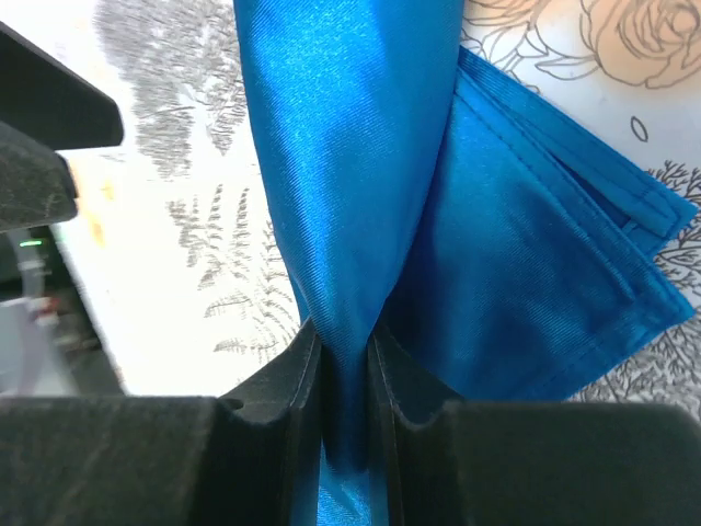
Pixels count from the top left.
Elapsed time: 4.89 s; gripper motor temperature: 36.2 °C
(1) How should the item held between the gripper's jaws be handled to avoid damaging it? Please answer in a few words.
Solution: Grip gently and avoid snagging it.
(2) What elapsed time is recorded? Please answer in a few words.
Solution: 4.89 seconds
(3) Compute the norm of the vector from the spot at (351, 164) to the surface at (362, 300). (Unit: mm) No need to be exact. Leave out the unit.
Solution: 35
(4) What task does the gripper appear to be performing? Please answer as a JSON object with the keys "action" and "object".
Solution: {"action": "grasping, possibly to fold or move", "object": "blue fabric"}
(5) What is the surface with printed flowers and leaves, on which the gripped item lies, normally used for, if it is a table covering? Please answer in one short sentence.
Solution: A table covering is normally used to protect and decorate a table.
